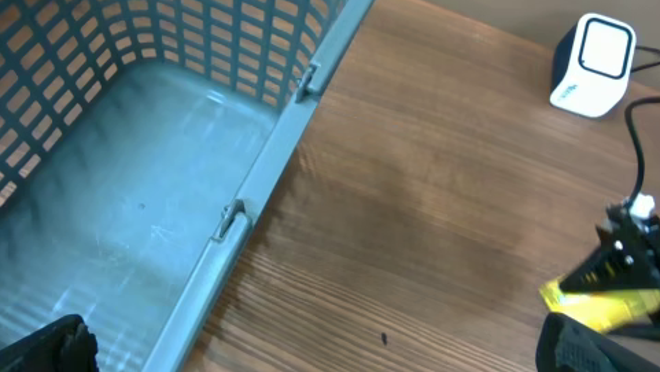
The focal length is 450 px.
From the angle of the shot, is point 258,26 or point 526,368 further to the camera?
point 526,368

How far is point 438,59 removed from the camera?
0.69 meters

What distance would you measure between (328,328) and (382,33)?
450 millimetres

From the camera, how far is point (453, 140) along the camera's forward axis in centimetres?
62.5

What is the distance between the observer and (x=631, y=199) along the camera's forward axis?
0.47m

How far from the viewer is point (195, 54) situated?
52.1 centimetres

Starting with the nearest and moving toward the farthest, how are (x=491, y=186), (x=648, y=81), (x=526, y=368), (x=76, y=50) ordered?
(x=76, y=50)
(x=526, y=368)
(x=491, y=186)
(x=648, y=81)

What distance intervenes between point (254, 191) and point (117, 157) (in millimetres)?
321

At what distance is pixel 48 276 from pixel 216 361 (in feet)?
0.61

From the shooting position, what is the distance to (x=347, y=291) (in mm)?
508

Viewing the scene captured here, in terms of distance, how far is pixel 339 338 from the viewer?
48.4cm

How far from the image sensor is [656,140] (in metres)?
0.69

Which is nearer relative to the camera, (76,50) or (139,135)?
(76,50)

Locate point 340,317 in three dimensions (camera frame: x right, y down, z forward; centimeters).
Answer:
(1.2, 14.5, 49.3)

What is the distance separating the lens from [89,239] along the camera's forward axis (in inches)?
17.79

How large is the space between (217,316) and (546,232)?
42.5cm

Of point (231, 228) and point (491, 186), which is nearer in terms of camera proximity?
point (231, 228)

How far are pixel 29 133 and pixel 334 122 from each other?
13.86 inches

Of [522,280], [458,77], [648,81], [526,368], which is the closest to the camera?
[526,368]

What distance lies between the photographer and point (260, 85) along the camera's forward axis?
523 millimetres

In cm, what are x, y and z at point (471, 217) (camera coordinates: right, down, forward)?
(18.0, 4.0, 57.6)

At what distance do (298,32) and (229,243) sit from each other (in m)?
0.28

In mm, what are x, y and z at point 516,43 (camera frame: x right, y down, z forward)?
(305, -234, 732)
